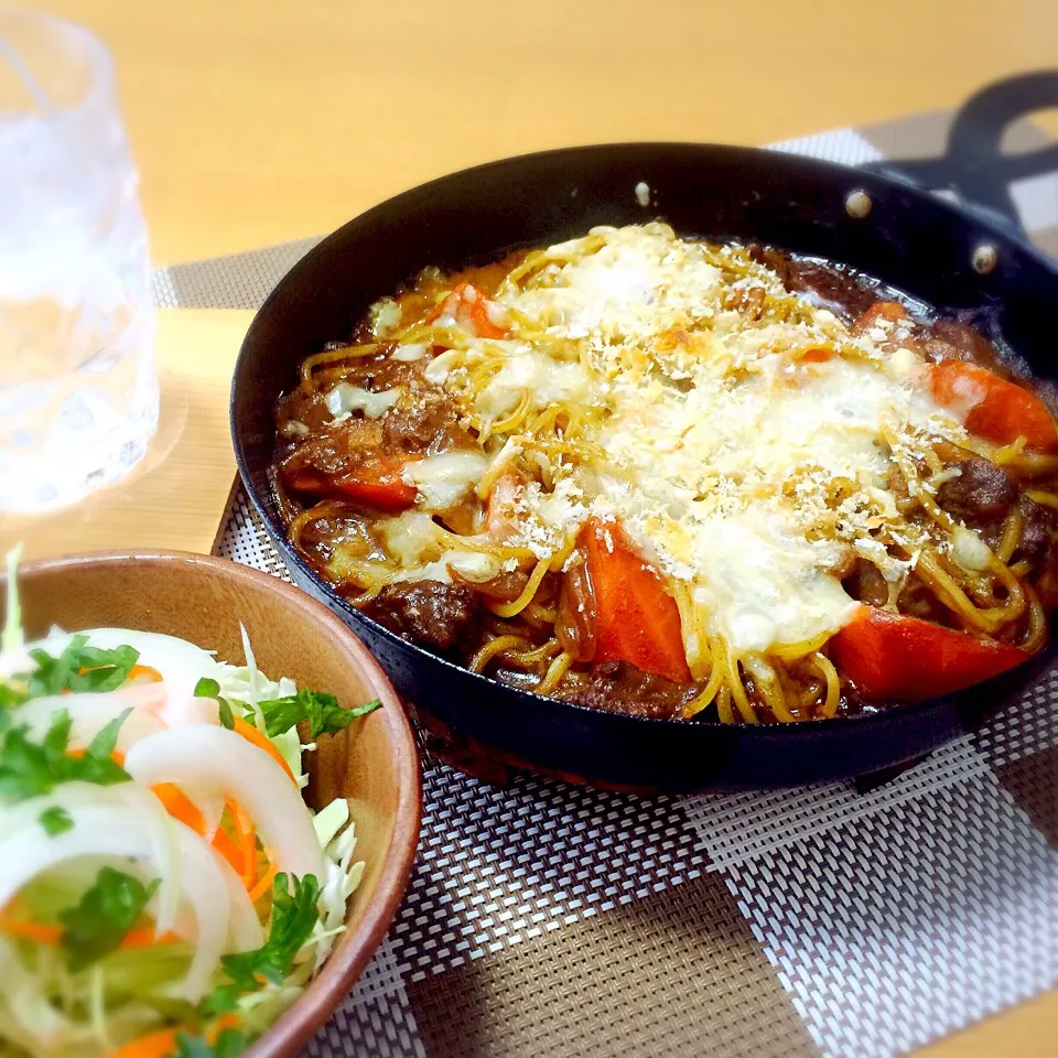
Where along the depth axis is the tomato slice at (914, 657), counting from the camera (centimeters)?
The camera is 41.3 cm from the tomato slice at (914, 657).
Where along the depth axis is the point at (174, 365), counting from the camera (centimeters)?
The camera is 54.6 cm from the point at (174, 365).
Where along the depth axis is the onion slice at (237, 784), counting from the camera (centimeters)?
The camera is 32.6 cm from the onion slice at (237, 784).
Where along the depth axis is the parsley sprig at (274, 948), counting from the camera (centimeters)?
The camera is 31.5 cm from the parsley sprig at (274, 948).
